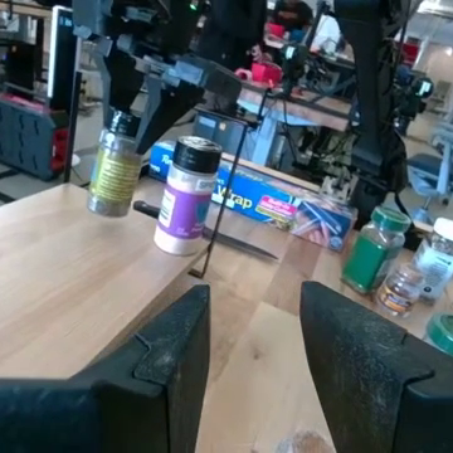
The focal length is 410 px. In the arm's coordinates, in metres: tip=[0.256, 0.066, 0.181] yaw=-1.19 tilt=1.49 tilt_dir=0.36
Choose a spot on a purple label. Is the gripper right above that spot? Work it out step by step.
Purple label: at (184, 206)
Where the gripper would land: below the picture
Gap right in the picture ≈ -0.022 m
Gap up in the picture ≈ 0.268 m
Picture right, in the arm's axes = (cos(yaw), sin(yaw)) = (cos(-1.19), sin(-1.19)) = (0.372, -0.928)
Picture up, in the arm's axes = (-sin(yaw), cos(yaw)) = (0.928, 0.372)
Move = gap right × picture right + gap up × picture up = -0.022 × (0.372, -0.928) + 0.268 × (0.928, 0.372) = (0.241, 0.120) m
Goal = tip + move = (0.256, 0.066) + (0.241, 0.120) = (0.497, 0.186) m
Length of the move = √(0.241² + 0.120²) = 0.269 m
Lined up (within 0.02 m)? 0.269 ≥ 0.02, so no
